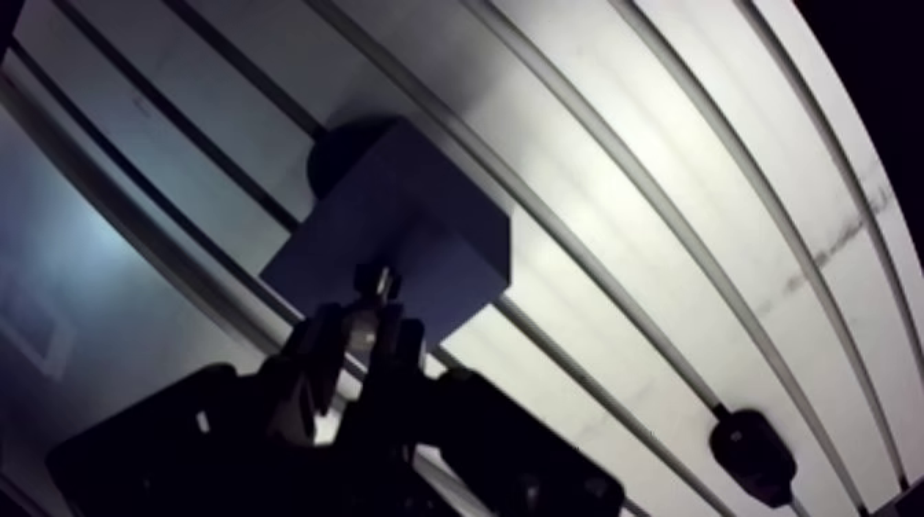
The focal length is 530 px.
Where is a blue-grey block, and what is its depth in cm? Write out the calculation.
Pixel: (406, 216)
Edges: (329, 195), (469, 317)
Apparent span = √((469 - 329)² + (317 - 195)²) = 186 px
Real span ≈ 7.2 cm
Distance = focal length × real span / apparent span = 530 × 7.2 / 186 = 20.5 cm
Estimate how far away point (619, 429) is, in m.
0.32
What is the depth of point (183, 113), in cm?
25.0
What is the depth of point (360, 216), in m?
0.19
